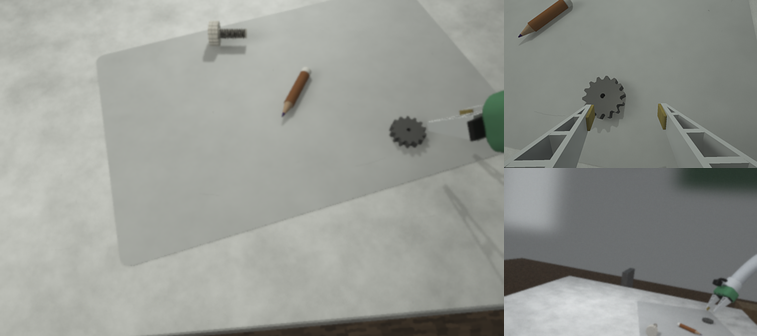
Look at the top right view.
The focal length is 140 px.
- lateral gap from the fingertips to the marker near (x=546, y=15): left: 11.6 centimetres
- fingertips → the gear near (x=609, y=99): 3.8 centimetres
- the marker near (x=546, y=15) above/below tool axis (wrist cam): up: 8.3 centimetres
